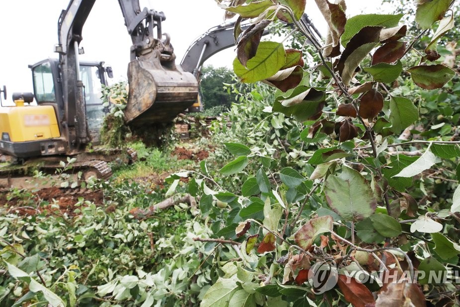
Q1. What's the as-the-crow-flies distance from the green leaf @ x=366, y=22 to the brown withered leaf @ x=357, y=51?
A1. 5.5 centimetres

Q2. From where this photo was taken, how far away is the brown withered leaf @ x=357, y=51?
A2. 35.6 centimetres

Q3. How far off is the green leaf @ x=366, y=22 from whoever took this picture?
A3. 38.2 centimetres

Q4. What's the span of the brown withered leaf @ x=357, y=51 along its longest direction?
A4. 7.2 centimetres

